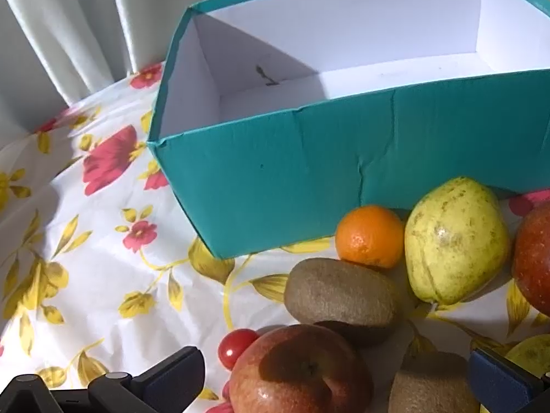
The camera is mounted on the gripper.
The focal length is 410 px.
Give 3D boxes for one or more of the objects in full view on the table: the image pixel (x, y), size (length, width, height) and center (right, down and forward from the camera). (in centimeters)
- yellow-green pear: [457, 240]; [5.6, 5.1, 5.6]; [9.7, 2.5, 21.3] cm

